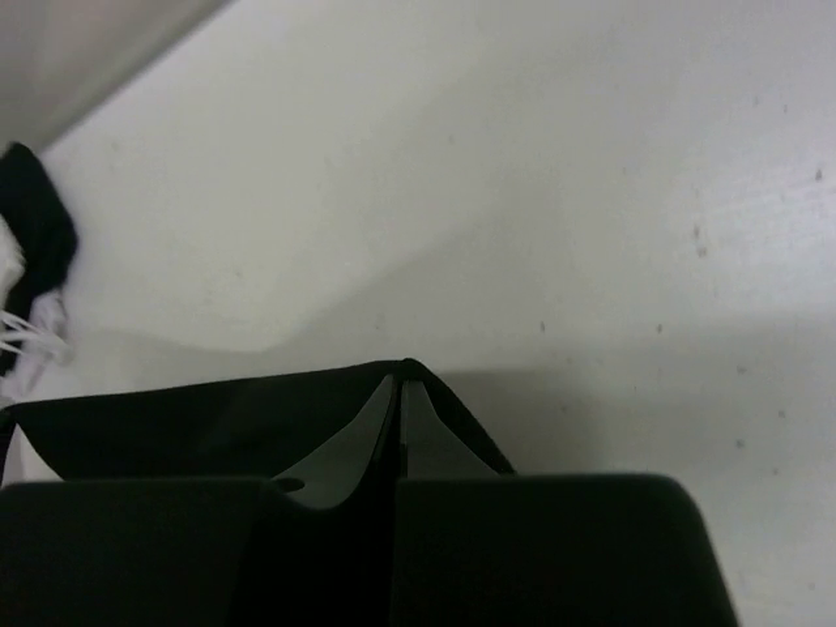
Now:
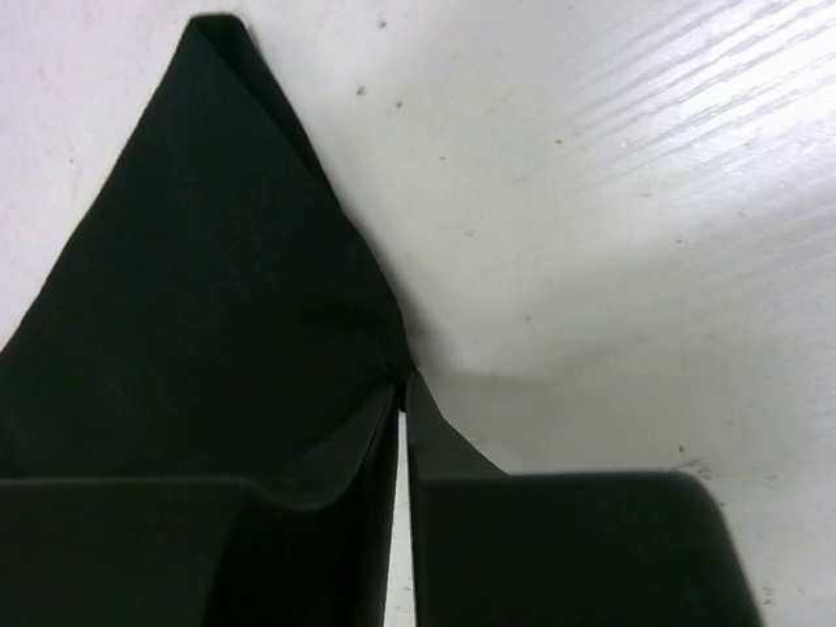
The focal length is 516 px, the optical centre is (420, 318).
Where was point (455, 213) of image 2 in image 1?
[798, 565]
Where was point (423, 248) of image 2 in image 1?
[755, 572]
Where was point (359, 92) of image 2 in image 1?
[735, 442]
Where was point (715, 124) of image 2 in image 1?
out of view
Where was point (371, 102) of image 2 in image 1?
[744, 454]
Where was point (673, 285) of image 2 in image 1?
out of view
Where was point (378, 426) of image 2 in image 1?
on the gripper
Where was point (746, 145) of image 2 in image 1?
out of view
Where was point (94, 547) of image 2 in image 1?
on the gripper
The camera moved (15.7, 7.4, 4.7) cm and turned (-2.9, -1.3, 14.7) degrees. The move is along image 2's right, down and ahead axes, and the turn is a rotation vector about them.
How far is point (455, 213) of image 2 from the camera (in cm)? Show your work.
Match in image 1: (798, 565)
Lens distortion: small
Without the rotation = (798, 565) rotated by (2.9, 1.3, -14.7) degrees = (857, 434)
Shift in x = 857 - 455 = 402 px
Pixels from centre = 857 - 420 = 437 px
Depth = (focal length * move right - pixels from centre * move ahead) / shift = (516 * 15.7 - 437 * 4.7) / 402 = (8101.2 - 2053.9) / 402 = 6047.3 / 402 = 15.0 cm
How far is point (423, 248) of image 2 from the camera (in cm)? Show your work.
Match in image 1: (755, 572)
Lens distortion: small
Without the rotation = (755, 572) rotated by (2.9, 1.3, -14.7) degrees = (816, 451)
Shift in x = 816 - 423 = 393 px
Pixels from centre = 816 - 420 = 396 px
Depth = (focal length * move right - pixels from centre * move ahead) / shift = (516 * 15.7 - 396 * 4.7) / 393 = (8101.2 - 1861.2) / 393 = 6240 / 393 = 15.9 cm
